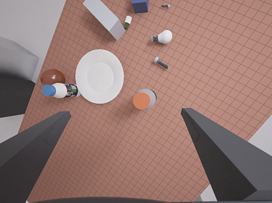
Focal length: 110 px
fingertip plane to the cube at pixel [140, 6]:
30.0 cm
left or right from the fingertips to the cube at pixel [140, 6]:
Right
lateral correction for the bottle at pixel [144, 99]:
Right
